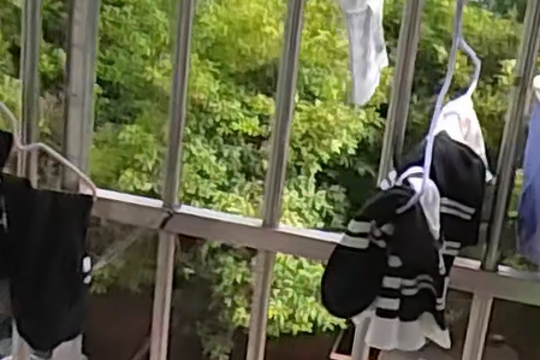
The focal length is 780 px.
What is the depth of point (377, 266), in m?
0.651
